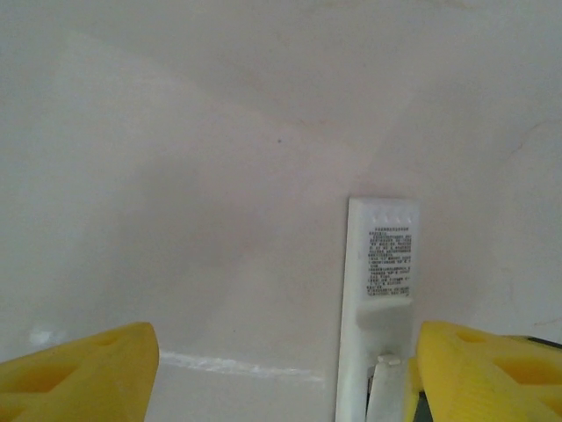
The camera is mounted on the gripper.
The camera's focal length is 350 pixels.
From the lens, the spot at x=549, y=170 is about 10.8 inches away.
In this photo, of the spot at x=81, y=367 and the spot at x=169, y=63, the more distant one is the spot at x=169, y=63.
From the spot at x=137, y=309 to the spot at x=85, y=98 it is 4.5 inches.
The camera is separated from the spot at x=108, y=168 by 7.1 inches.
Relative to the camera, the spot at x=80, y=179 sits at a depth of 6.9 inches.
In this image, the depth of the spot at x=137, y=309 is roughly 7.5 inches.
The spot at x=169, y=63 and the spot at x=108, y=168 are 2.5 inches apart.
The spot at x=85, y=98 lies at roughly 6.8 inches from the camera.
